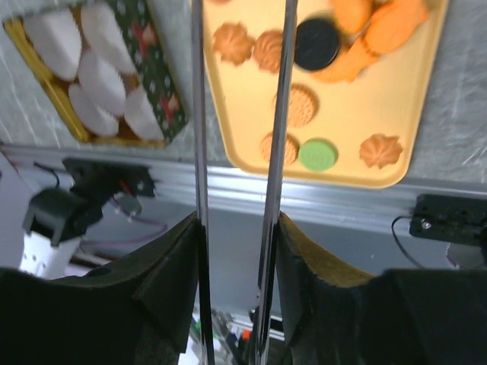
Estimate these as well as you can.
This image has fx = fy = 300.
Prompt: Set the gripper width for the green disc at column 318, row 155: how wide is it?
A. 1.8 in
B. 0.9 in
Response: A. 1.8 in

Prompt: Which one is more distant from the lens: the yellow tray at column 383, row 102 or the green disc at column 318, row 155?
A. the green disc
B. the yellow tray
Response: A. the green disc

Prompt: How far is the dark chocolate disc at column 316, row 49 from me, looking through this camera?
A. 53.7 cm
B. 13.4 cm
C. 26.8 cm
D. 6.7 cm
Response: C. 26.8 cm

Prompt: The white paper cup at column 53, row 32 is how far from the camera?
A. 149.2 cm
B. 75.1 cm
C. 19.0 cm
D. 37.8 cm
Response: D. 37.8 cm

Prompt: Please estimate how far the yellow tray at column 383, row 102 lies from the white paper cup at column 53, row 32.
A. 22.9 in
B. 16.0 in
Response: B. 16.0 in

